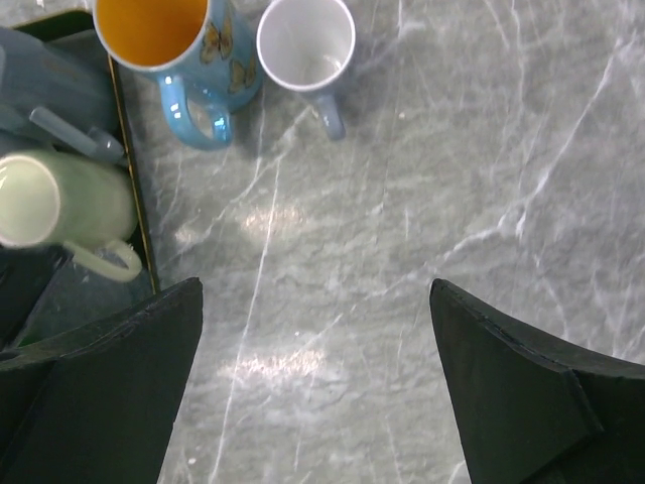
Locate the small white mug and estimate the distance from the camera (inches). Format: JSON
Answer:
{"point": [305, 45], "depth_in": 12}
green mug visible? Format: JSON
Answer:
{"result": true}
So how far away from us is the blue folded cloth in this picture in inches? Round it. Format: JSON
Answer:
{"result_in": null}
